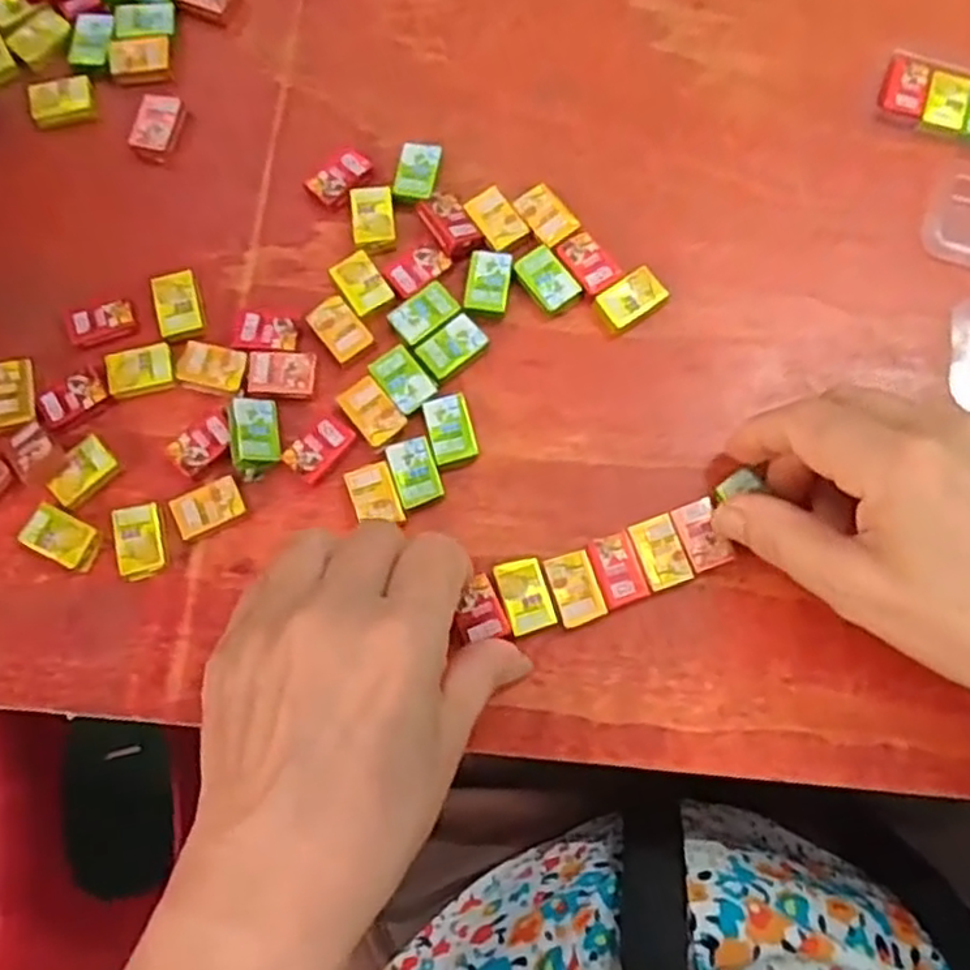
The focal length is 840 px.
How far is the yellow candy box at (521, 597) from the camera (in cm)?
30.7
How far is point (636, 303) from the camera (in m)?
0.33
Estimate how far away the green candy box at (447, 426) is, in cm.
32.0
